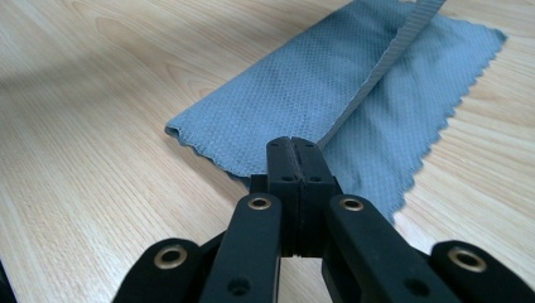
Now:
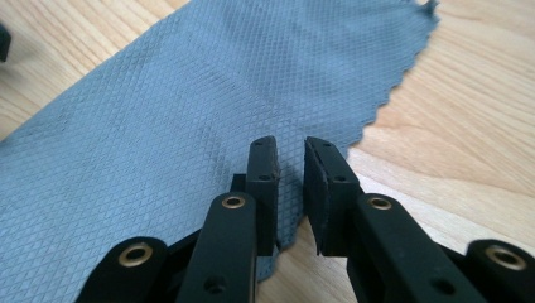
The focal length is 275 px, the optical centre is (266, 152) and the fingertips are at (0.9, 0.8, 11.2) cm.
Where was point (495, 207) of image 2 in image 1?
out of view
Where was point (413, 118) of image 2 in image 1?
[503, 94]
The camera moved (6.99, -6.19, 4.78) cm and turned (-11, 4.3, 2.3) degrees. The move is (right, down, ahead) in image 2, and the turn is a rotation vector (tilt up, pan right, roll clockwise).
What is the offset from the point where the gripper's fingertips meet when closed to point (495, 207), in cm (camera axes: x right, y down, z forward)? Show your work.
Match in image 1: out of view, so can't triangulate
Estimated depth ~ 11.2 cm
Right of the camera = (x - centre x) * depth / focal length = (495 - 266) * 11.2 / 275 = 9.3 cm
Down from the camera = (y - centre y) * depth / focal length = (207 - 152) * 11.2 / 275 = 2.2 cm
From the fingertips = (right, down, depth) - fingertips = (9.3, 2.2, 11.2) - (0.9, 0.8, 11.2) = (8.4, 1.4, 0.0) cm
Between the fingers? no
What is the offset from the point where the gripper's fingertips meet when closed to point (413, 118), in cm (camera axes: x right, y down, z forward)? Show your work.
Match in image 1: (503, 94)
Lens distortion: small
With the camera's turn undone = (503, 94) rotated by (11, -4.3, -2.3) degrees = (479, 32)
Shift in y = 32 - 118 = -86 px
Pixels from centre = 32 - 152 = -120 px
Depth = (focal length * move down - pixels from centre * move ahead) / shift = (275 * (-6.19) - (-120) * 4.78) / (-86) = (-1702.25 - (-573.6)) / (-86) = -1128.65 / (-86) = 13.1 cm
Right of the camera = (x - centre x) * depth / focal length = (413 - 266) * 13.1 / 275 = 7.0 cm
Down from the camera = (y - centre y) * depth / focal length = (118 - 152) * 13.1 / 275 = -1.6 cm
From the fingertips = (right, down, depth) - fingertips = (7.0, -1.6, 13.1) - (0.9, 0.8, 11.2) = (6.1, -2.4, 1.9) cm
Between the fingers? no
